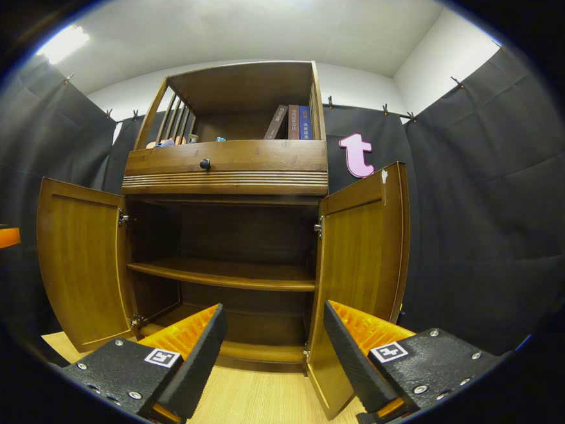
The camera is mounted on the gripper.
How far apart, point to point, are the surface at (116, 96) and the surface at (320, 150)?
~270.8 cm
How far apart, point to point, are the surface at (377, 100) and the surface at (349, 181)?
~163.9 cm
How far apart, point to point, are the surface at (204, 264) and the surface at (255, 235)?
~27.2 cm
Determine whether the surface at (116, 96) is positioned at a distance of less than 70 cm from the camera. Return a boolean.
false
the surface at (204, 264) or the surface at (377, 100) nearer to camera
the surface at (204, 264)
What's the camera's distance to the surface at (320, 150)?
~48.0 cm
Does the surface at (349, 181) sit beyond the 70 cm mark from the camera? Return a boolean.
true
